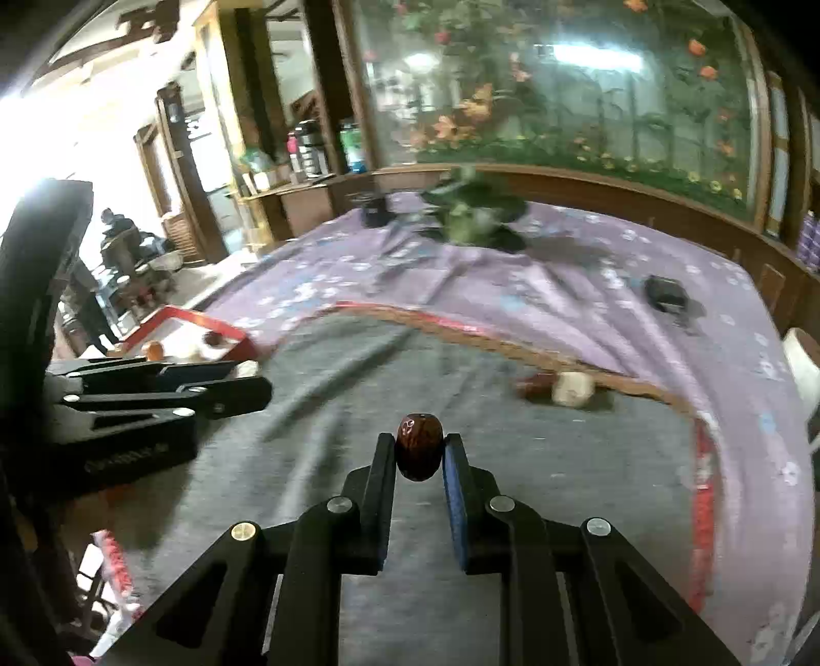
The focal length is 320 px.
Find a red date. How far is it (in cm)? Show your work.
Pixel: (419, 446)
Opposite edges: (416, 482), (423, 413)
Apparent span = sqrt((423 - 416)**2 + (482 - 413)**2) = 69 px
Real span ~ 2.7 cm
Distance = focal length * real span / apparent span = 320 * 2.7 / 69 = 12.5 cm
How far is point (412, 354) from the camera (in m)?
0.263
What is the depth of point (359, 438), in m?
0.212
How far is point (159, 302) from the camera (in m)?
2.519
